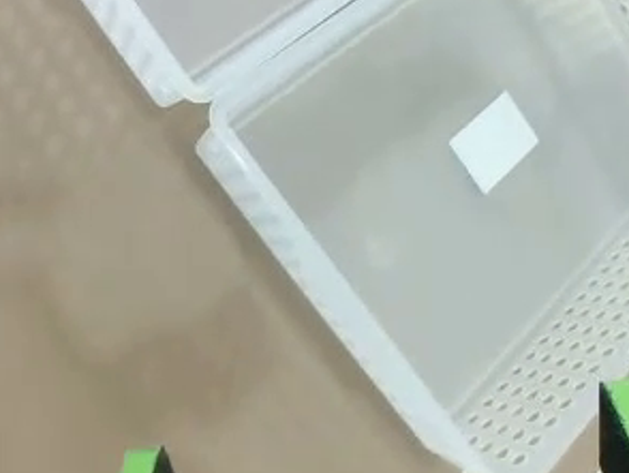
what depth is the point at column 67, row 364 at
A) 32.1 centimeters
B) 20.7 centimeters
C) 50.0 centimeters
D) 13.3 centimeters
A
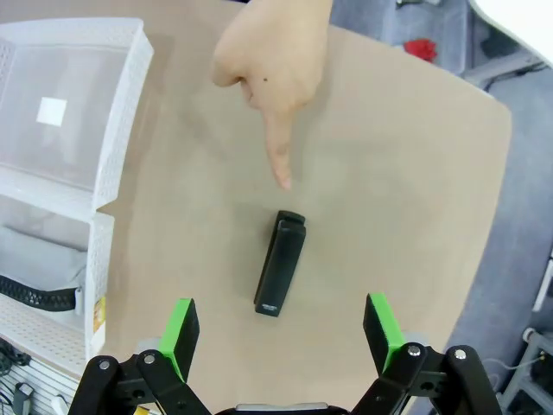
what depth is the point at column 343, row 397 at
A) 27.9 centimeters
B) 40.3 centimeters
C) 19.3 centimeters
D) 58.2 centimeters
B
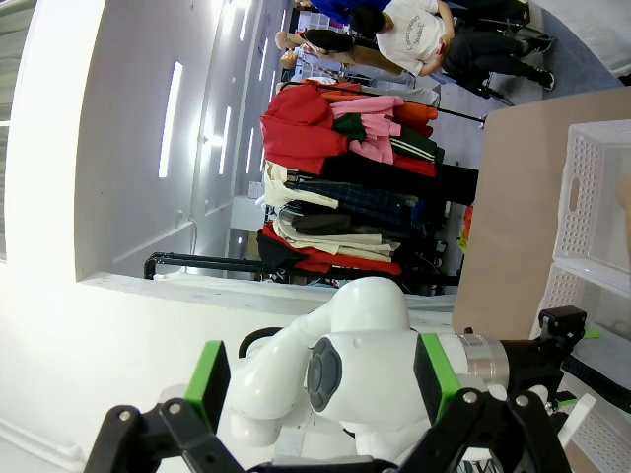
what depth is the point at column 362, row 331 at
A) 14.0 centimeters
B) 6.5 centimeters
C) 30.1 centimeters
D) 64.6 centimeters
C
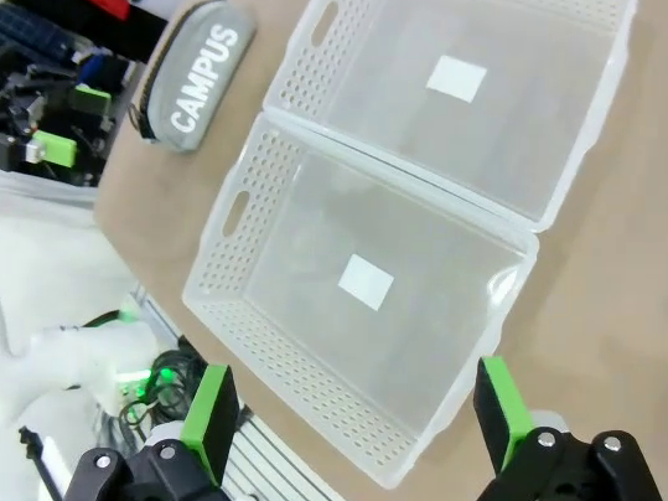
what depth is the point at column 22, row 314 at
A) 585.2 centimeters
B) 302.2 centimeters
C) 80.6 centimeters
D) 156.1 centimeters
D
